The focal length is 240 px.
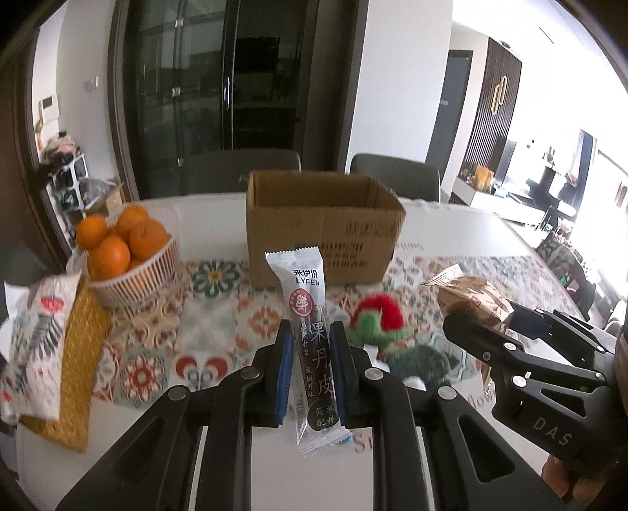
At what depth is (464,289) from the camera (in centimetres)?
11.8

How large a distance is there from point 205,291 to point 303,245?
0.615ft

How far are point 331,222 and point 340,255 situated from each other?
6.4cm

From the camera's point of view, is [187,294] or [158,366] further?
[187,294]

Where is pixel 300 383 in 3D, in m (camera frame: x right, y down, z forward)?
(-0.005, 0.058, 0.112)

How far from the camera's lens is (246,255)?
0.462 m

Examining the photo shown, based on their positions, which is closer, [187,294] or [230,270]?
[187,294]

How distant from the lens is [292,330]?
11.3cm

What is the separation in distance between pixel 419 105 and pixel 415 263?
1346 mm

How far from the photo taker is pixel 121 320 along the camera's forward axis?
1.024 ft

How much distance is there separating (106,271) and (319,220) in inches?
13.07

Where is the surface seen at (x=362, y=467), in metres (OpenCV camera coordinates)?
(0.060, 0.234, 0.206)

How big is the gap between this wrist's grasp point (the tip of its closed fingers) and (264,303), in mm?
261

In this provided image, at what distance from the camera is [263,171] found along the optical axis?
0.401 meters

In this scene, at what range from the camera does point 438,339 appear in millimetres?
350

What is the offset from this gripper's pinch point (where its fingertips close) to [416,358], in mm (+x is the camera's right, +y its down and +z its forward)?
(138, 84, 148)

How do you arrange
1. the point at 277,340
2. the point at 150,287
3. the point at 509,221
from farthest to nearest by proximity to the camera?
the point at 509,221
the point at 150,287
the point at 277,340

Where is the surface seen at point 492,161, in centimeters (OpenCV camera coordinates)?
(232.6, -135.4, 222.7)

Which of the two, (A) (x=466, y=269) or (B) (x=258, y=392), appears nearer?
(B) (x=258, y=392)

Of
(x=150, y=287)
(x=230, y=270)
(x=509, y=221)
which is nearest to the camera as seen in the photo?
(x=150, y=287)

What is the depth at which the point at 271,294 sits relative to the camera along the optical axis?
395 mm

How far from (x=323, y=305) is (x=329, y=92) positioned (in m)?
1.668

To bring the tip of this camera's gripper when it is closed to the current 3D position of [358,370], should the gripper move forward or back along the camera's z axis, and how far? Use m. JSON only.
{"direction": "back", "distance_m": 0.048}

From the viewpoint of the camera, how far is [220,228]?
519 millimetres

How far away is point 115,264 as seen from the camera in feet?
0.913

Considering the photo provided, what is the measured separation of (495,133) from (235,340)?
3351mm

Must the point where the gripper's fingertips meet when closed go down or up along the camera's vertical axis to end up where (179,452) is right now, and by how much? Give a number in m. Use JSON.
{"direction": "down", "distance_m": 0.017}
